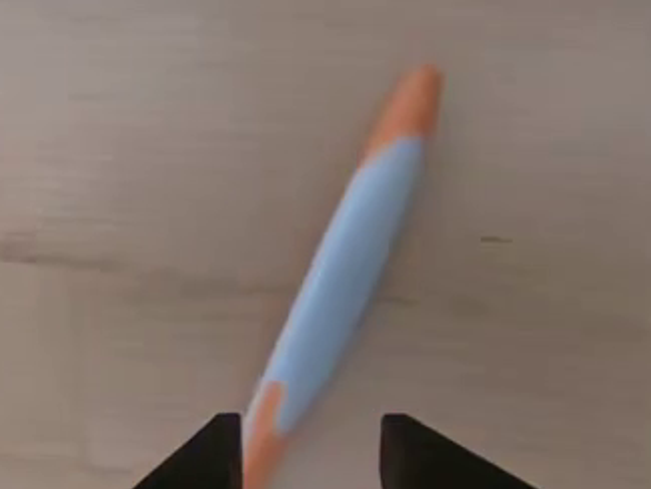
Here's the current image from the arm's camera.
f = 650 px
The blue-and-orange toothbrush at (343, 257) within 2 centimetres of the fingers' ends? No
